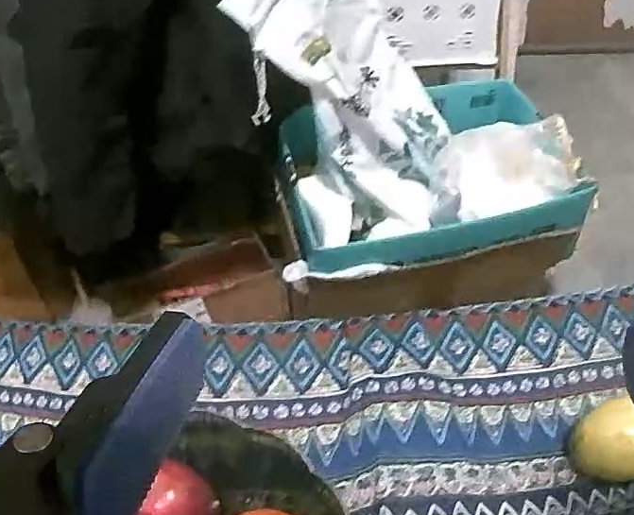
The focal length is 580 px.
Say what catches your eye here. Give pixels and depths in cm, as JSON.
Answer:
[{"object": "yellow fruit", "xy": [609, 437], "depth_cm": 35.2}, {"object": "patterned blue cloth", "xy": [463, 466], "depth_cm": 38.8}, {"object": "teal crate", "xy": [463, 220], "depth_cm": 64.6}]

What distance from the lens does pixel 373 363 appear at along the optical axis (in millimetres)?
452

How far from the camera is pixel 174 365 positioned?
4.19 inches

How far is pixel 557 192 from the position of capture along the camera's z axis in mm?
638

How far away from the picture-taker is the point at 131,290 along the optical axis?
2.906 feet

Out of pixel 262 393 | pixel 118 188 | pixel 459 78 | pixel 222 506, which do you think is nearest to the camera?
pixel 222 506

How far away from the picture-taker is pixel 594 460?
359 millimetres

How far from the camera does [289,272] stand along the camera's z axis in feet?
2.097

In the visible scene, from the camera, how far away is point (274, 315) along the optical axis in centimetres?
80.9

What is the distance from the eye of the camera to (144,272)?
898 millimetres

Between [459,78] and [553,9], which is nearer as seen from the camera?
[459,78]

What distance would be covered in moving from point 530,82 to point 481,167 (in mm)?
1045

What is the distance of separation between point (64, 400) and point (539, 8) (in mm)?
1678

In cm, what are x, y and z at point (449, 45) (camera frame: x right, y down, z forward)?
(19.0, -30.8, 79.1)

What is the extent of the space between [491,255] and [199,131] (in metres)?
0.383

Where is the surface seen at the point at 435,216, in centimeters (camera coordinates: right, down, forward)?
(13.6, -4.6, 65.9)

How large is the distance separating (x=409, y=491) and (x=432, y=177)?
1.296ft

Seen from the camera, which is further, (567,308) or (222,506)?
(567,308)
